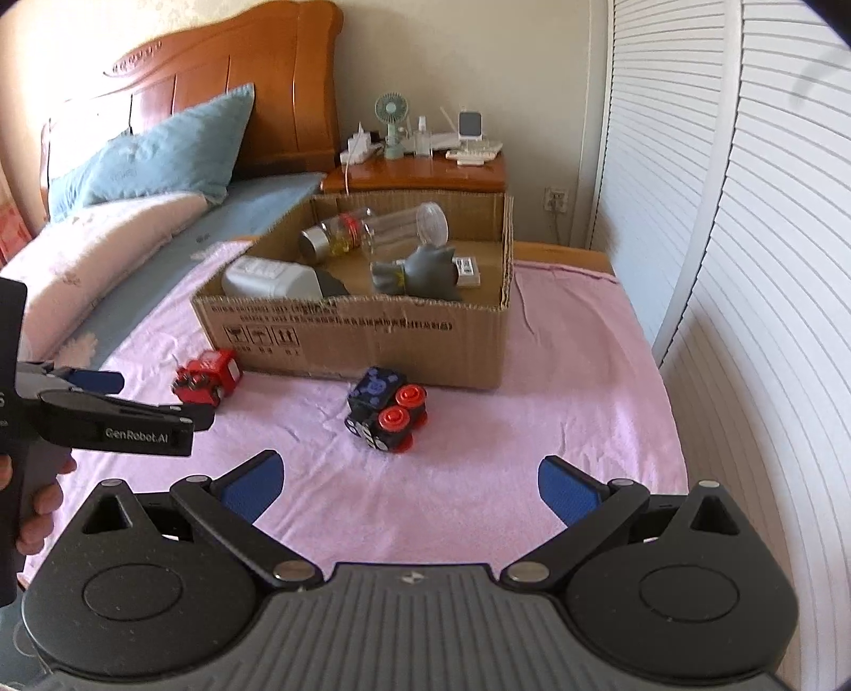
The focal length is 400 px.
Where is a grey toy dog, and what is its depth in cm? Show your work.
Pixel: (426, 274)
Edge pixels: (371, 265), (457, 274)
Apparent size = sqrt((457 - 371)^2 + (274 - 265)^2) = 86 px
True size ≈ 7.2 cm
Depth = focal length * true size / apparent size = 400 * 7.2 / 86 = 33.5 cm
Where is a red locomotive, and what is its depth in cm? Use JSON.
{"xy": [208, 377], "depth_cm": 28.9}
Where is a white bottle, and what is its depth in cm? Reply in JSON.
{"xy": [420, 137], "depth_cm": 101.5}
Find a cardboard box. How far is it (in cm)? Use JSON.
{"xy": [444, 344], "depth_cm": 26.7}
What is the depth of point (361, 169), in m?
0.985
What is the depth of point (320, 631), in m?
0.043
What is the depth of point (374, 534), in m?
0.218
